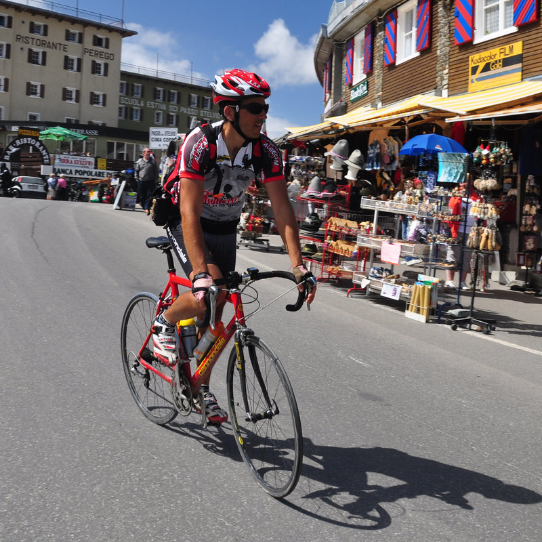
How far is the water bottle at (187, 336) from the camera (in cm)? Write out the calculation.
Edge pixels: (185, 319), (192, 357)
Real size ≈ 23.3 cm
Size in pixels = sqrt((192 - 185)^2 + (357 - 319)^2) = 39 px
Focal length ≈ 620 px
Depth = focal length * real size / size in pixels = 620 * 23.3 / 39 = 370.4 cm
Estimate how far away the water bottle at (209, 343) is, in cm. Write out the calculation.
Edge pixels: (221, 321), (194, 357)
Real size ≈ 25.9 cm
Size in pixels = sqrt((221 - 194)^2 + (357 - 321)^2) = 45 px
Depth = focal length * real size / size in pixels = 620 * 25.9 / 45 = 356.8 cm
